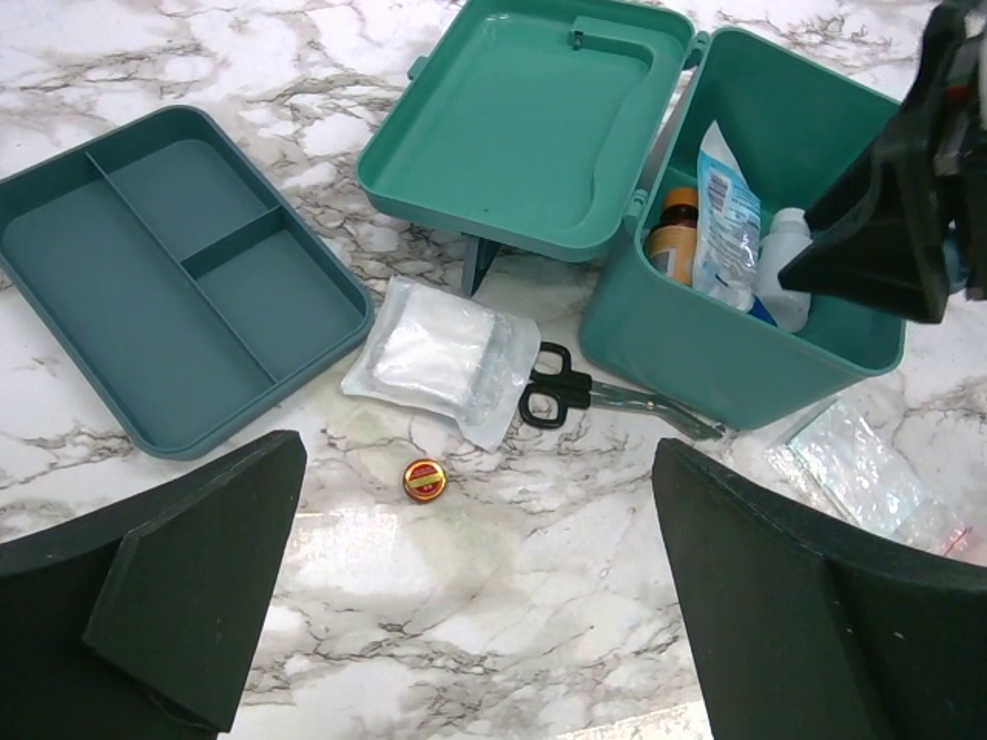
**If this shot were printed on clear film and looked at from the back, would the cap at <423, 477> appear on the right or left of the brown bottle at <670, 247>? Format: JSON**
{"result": "right"}

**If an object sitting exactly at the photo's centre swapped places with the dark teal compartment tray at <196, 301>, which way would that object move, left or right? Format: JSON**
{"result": "left"}

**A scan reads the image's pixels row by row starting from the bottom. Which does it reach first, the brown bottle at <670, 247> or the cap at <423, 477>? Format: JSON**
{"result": "the cap"}

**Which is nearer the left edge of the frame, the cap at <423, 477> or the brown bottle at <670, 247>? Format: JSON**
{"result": "the cap"}

